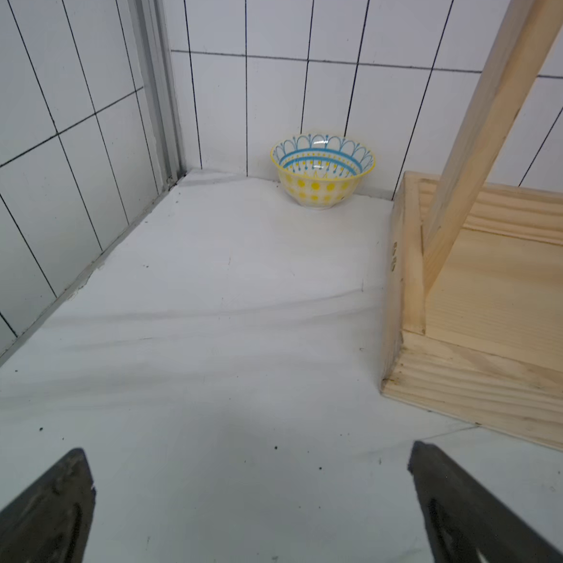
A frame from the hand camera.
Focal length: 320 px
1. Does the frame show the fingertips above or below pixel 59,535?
In the frame, the fingertips are above pixel 59,535.
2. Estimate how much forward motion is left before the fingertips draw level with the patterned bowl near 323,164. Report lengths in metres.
The patterned bowl near 323,164: 0.347 m.
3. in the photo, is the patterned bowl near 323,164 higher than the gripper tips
Yes.
